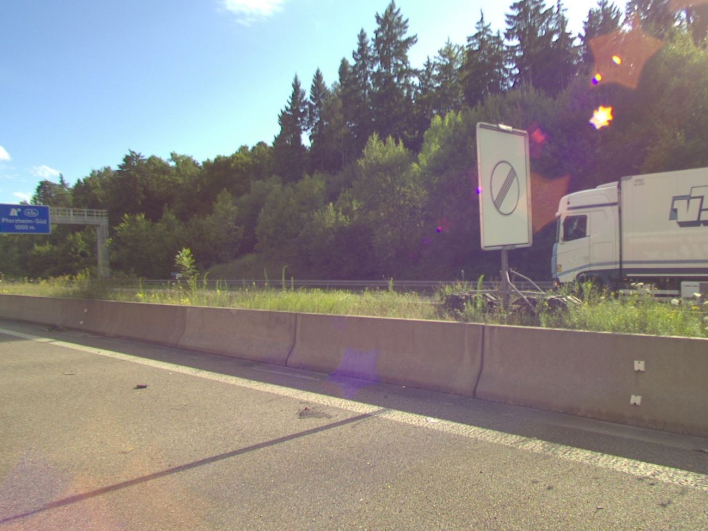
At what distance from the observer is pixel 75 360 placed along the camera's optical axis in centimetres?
985

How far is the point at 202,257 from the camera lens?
5636cm

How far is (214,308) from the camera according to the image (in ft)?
37.1

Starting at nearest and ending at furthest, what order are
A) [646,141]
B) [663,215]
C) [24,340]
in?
[24,340] < [663,215] < [646,141]

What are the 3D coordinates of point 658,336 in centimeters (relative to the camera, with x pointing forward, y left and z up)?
(508, -295, -67)

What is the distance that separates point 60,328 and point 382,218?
23053mm

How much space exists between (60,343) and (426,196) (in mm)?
23252

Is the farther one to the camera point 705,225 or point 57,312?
point 57,312

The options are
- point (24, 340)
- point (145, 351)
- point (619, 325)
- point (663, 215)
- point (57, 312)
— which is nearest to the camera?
point (619, 325)

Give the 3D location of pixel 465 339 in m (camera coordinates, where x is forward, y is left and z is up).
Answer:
(6.58, -1.37, -0.88)

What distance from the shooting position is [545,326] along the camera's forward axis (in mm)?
6423

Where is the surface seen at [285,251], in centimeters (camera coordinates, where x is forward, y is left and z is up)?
(4769, 590, 119)

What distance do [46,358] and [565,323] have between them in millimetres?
9063

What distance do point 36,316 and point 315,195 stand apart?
29.8 metres

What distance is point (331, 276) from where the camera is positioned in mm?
39066

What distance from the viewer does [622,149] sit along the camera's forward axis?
2452 centimetres

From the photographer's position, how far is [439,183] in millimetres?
30523

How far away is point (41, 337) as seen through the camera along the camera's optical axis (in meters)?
13.8

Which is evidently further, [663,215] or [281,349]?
[663,215]

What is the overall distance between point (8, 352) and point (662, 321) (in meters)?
11.5

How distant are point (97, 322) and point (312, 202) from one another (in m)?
33.3

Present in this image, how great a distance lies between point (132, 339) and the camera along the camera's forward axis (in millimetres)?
12577

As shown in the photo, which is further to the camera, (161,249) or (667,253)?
(161,249)
